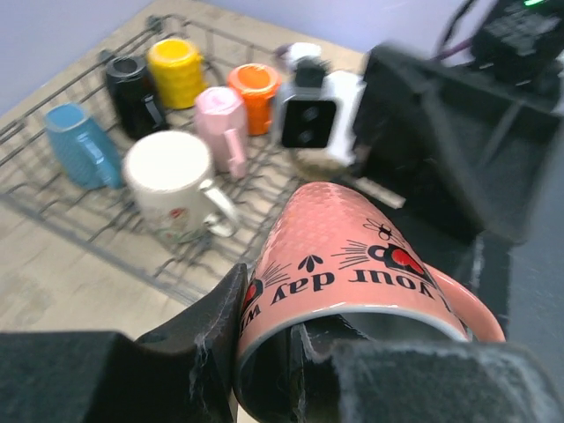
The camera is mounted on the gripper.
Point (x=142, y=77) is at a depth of 492 millimeters.
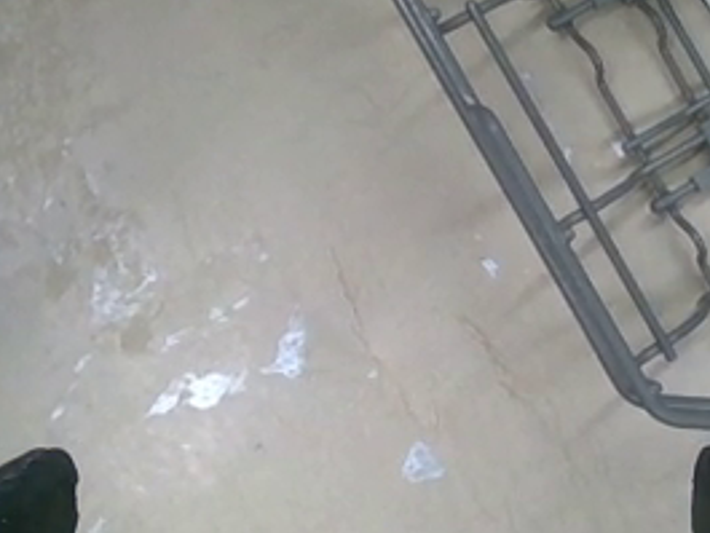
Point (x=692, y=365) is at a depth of 421 millimeters.
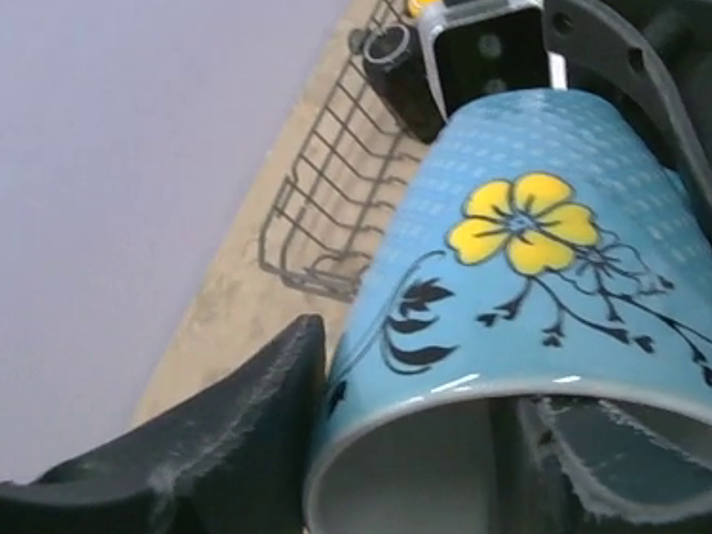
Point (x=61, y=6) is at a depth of 707 millimeters.
